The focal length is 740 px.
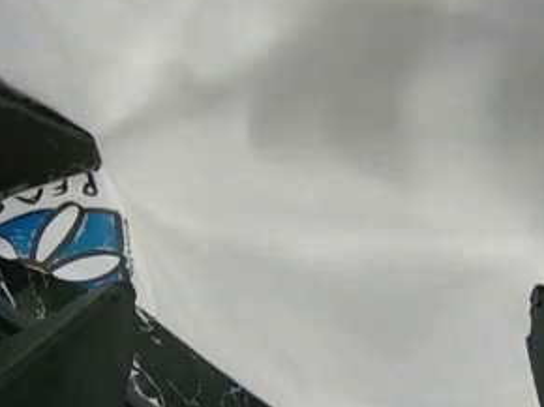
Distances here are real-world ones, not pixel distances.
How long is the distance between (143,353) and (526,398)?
265mm

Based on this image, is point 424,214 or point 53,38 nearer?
point 424,214

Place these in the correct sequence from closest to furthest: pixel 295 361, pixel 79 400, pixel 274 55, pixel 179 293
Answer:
pixel 79 400 → pixel 274 55 → pixel 295 361 → pixel 179 293

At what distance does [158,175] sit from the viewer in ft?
0.710

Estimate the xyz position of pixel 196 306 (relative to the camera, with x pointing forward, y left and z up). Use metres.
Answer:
(0.242, 0.024, -0.034)

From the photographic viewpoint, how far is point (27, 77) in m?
0.223

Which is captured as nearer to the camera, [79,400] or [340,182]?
[79,400]

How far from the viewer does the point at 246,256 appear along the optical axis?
8.35 inches

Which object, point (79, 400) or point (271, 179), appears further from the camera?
point (271, 179)

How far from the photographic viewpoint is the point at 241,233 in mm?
209

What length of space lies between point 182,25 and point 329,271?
0.073m

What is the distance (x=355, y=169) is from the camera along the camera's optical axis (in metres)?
0.175

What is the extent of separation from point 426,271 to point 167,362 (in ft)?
0.783

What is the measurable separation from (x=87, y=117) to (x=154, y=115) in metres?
0.029

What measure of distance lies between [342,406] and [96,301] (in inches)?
4.16

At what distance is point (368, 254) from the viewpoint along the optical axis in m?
0.184

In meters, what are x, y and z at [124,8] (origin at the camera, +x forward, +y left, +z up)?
(0.183, 0.036, 0.048)

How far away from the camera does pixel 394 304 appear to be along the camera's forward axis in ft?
0.608

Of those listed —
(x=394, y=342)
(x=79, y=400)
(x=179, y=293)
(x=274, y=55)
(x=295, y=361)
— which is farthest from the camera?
(x=179, y=293)

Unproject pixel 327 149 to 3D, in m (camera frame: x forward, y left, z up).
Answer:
(0.176, -0.014, 0.013)

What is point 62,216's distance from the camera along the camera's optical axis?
0.265m

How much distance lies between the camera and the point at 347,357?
0.671 feet

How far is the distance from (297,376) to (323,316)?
3.1 cm
